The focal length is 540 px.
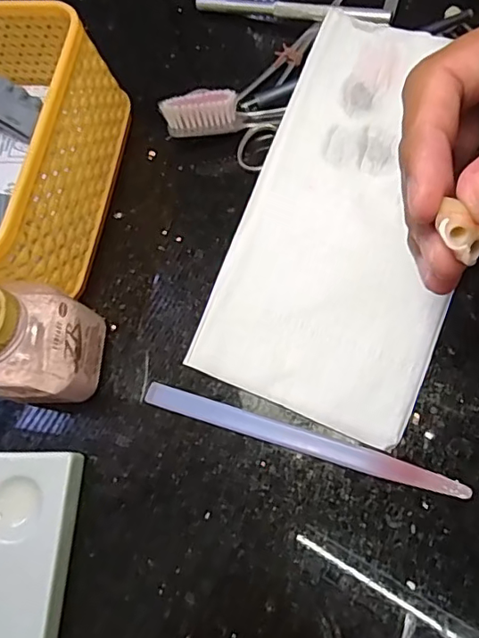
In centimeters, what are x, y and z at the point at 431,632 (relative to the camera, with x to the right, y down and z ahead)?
(7.1, 11.4, 19.7)

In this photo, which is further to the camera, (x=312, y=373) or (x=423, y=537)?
(x=312, y=373)

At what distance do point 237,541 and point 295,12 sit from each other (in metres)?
0.267

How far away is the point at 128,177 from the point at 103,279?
58mm

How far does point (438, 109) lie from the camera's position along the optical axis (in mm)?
135

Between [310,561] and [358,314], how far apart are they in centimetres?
10.1

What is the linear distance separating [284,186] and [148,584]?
0.587ft

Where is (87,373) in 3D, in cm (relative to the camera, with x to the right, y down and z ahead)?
(-6.3, 2.2, 24.6)

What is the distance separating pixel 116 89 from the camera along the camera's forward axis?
280mm

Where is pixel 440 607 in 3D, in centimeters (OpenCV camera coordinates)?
(7.5, 10.5, 19.7)

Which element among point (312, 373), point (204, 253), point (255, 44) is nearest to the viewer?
point (312, 373)

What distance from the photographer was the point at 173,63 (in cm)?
30.5

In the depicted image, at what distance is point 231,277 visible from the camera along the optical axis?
0.255 metres

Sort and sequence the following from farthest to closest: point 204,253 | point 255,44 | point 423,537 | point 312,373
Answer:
point 255,44 > point 204,253 > point 312,373 > point 423,537

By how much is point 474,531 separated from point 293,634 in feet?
0.258

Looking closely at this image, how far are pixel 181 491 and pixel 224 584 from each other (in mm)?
39

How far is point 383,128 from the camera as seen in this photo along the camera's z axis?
9.55 inches

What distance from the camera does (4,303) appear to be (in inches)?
8.11

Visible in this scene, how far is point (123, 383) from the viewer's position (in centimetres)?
25.5

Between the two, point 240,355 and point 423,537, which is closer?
point 423,537

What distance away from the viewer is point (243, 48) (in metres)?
0.299

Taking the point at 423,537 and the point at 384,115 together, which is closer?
the point at 423,537

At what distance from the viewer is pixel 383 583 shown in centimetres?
20.5
